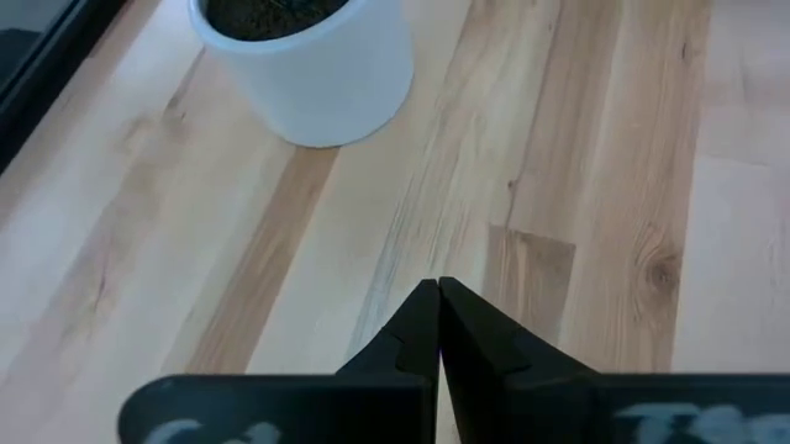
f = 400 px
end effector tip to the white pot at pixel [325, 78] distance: 4.7 inches.
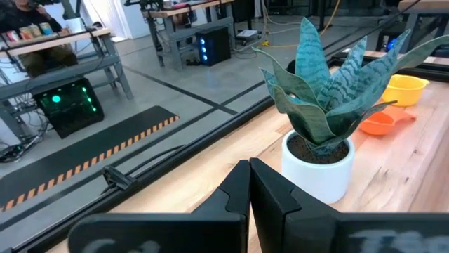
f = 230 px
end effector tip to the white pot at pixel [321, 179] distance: 8.8 inches.
